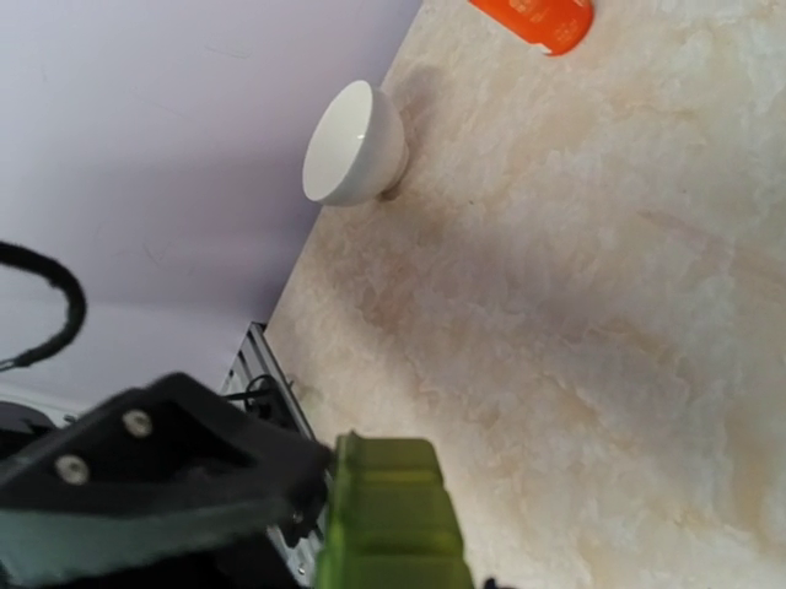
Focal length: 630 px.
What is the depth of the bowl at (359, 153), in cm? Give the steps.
True size ≈ 10.8 cm
Opposite edges: (332, 205), (386, 96)
Size in the image = √((386 − 332)² + (205 − 96)²) = 122 px
Distance = focal length × true size / size in the image = 630 × 10.8 / 122 = 55.8 cm
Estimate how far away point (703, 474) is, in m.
0.27
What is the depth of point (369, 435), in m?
0.50
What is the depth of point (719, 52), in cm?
31.9
